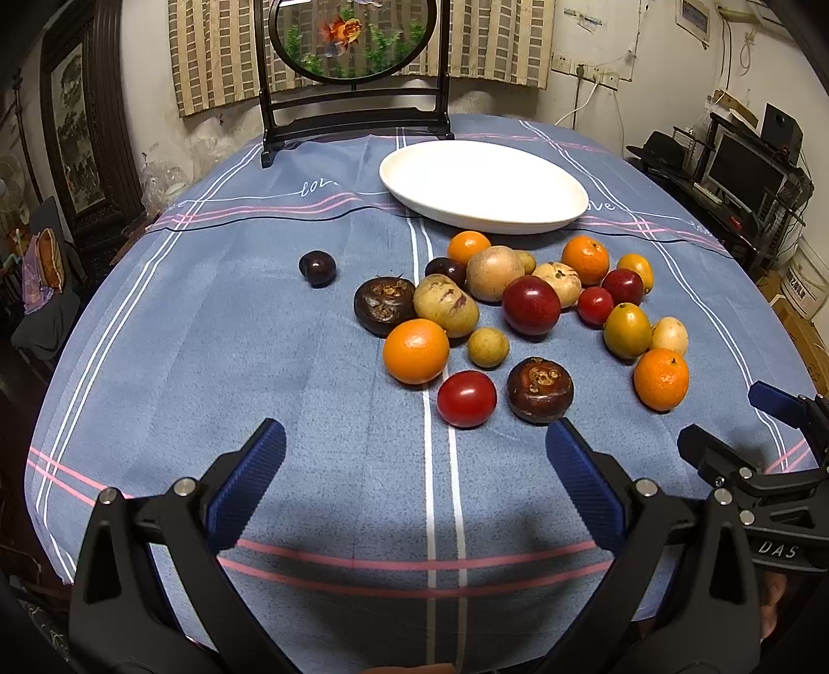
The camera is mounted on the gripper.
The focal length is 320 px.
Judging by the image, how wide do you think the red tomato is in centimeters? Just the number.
3.2
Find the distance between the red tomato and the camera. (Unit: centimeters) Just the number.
16.0
